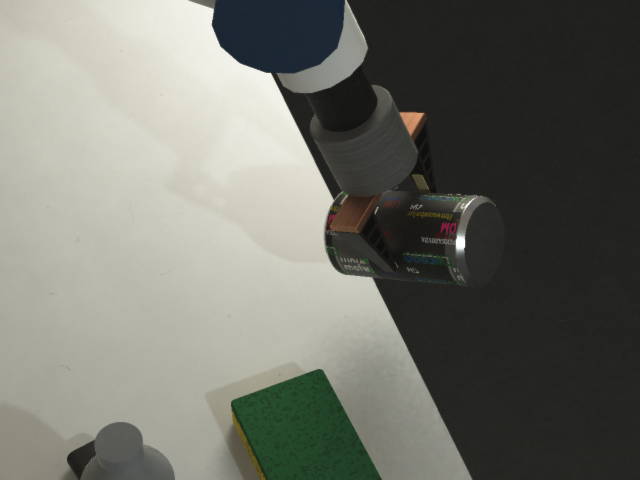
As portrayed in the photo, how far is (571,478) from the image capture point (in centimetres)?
219.4

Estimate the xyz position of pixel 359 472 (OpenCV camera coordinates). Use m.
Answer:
(0.028, 0.164, 1.104)

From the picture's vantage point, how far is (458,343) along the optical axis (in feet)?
7.71

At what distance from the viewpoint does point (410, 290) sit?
241.9cm

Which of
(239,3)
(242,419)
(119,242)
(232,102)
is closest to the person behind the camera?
(239,3)

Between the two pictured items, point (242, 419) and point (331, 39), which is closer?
point (331, 39)

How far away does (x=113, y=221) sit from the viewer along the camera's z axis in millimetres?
1298

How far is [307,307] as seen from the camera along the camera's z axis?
1235 mm

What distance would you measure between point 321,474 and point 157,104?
42.8 centimetres

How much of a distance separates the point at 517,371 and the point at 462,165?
16.70 inches

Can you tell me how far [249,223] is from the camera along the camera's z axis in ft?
4.24

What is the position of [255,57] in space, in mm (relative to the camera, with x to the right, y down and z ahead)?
(-41, -117, 1002)

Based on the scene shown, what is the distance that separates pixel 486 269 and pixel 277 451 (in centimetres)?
19.9

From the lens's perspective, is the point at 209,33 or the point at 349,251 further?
the point at 209,33

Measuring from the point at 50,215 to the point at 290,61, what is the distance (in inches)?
14.81

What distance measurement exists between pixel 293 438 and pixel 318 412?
2.9 cm

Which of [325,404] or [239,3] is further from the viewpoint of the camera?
[325,404]

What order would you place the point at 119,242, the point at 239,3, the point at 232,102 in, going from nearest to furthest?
the point at 239,3, the point at 119,242, the point at 232,102

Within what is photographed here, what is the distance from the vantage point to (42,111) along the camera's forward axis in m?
1.38

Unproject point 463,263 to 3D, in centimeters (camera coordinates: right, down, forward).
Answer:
(10.1, 1.7, 110.3)

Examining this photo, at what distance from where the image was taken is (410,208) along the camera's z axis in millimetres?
1130

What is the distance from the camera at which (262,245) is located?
127.8 cm

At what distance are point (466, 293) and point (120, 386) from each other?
1.28 meters
